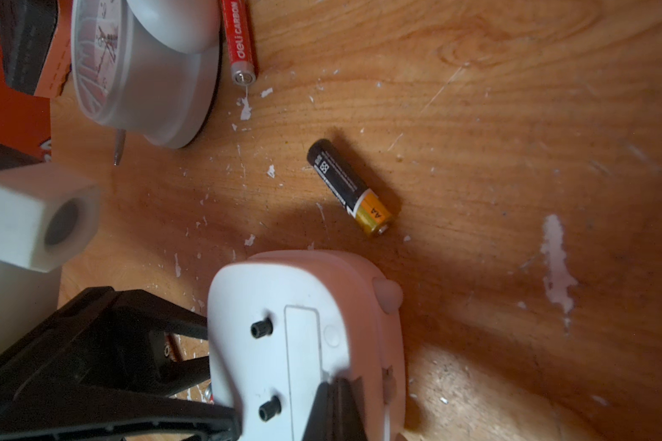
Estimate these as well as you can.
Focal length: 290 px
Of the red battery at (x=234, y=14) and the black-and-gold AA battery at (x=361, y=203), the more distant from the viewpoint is the red battery.
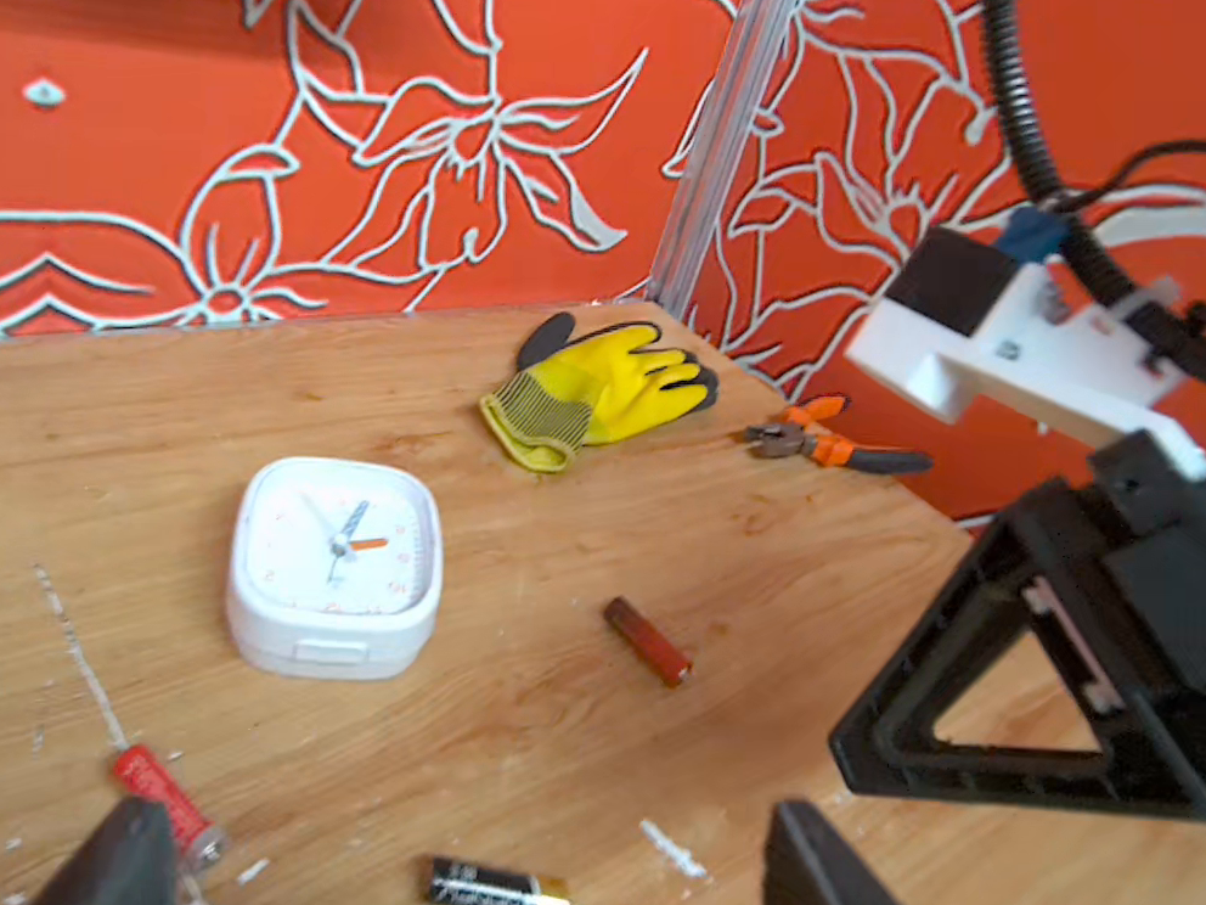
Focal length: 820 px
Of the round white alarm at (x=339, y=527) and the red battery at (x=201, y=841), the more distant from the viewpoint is the round white alarm.
